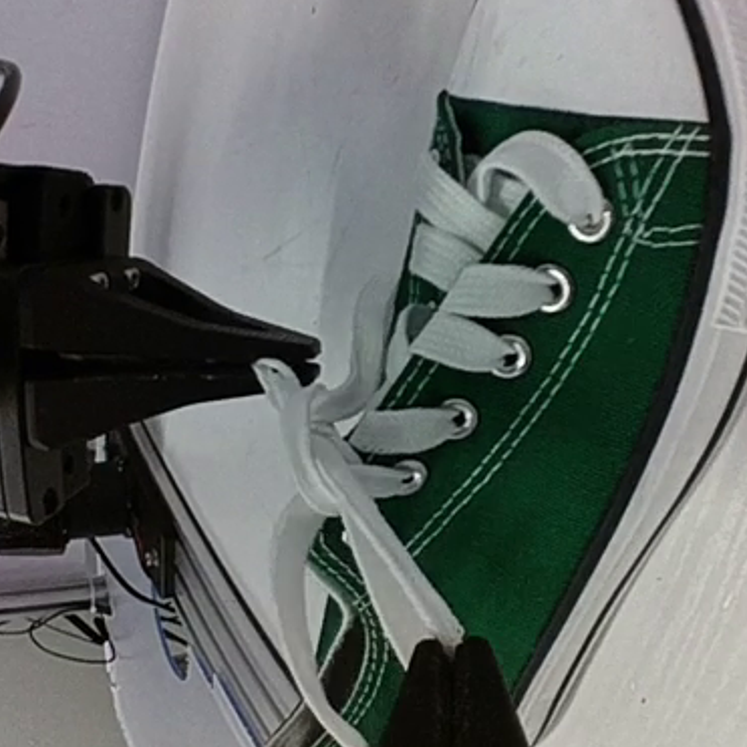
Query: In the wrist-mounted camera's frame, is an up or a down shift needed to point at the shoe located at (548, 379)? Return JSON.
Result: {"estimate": "up"}
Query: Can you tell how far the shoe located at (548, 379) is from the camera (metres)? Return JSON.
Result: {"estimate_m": 0.142}
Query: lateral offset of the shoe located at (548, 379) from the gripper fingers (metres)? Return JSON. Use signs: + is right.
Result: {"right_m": 0.017}
